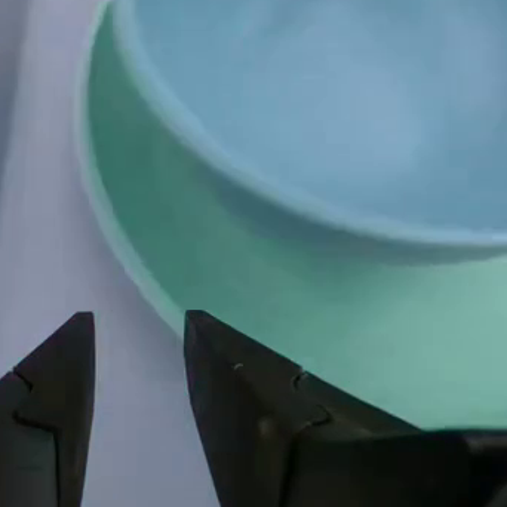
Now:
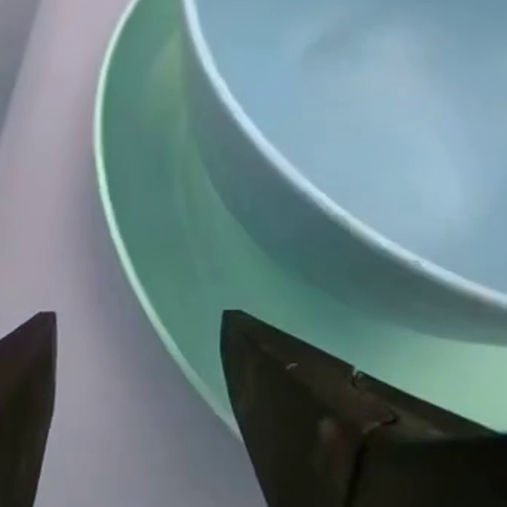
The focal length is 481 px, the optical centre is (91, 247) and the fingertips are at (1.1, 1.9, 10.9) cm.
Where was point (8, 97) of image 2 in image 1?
[9, 110]
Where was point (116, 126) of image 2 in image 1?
[102, 132]
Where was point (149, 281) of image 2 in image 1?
[154, 264]
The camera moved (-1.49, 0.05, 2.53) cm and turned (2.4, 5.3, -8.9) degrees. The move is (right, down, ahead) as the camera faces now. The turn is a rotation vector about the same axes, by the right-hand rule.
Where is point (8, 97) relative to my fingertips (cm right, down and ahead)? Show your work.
Same point in image 1: (9, 110)
Lens distortion: small
Without the rotation = (9, 110) rotated by (-2.4, -5.3, 8.9) degrees = (-15, 115)
Disparity in x = -15 − 8 = -23 px
Pixels from centre = -15 − 91 = -106 px
Depth = (focal length × move right − pixels from centre × move ahead) / disparity = (481 × (-1.49) − (-106) × 2.53) / (-23) = (-716.69 − (-268.18)) / (-23) = -448.51 / (-23) = 19.5 cm
Right of the camera = (x − centre x) × depth / focal length = (8 − 91) × 19.5 / 481 = -3.4 cm
Down from the camera = (y − centre y) × depth / focal length = (97 − 247) × 19.5 / 481 = -6.1 cm
Offset = (right, down, depth) − fingertips = (-3.4, -6.1, 19.5) − (1.1, 1.9, 10.9) = (-4.5, -8.0, 8.6) cm
Between the fingers? no
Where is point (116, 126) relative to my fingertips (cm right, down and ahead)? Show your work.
Same point in image 1: (102, 132)
Lens distortion: small
Without the rotation = (102, 132) rotated by (-2.4, -5.3, 8.9) degrees = (74, 153)
Disparity in x = 74 − 116 = -42 px
Pixels from centre = 74 − 91 = -17 px
Depth = (focal length × move right − pixels from centre × move ahead) / disparity = (481 × (-1.49) − (-17) × 2.53) / (-42) = (-716.69 − (-43.01)) / (-42) = -673.68 / (-42) = 16.0 cm
Right of the camera = (x − centre x) × depth / focal length = (116 − 91) × 16.0 / 481 = 0.8 cm
Down from the camera = (y − centre y) × depth / focal length = (126 − 247) × 16.0 / 481 = -4.0 cm
Offset = (right, down, depth) − fingertips = (0.8, -4.0, 16.0) − (1.1, 1.9, 10.9) = (-0.3, -5.9, 5.1) cm
Between the fingers? no
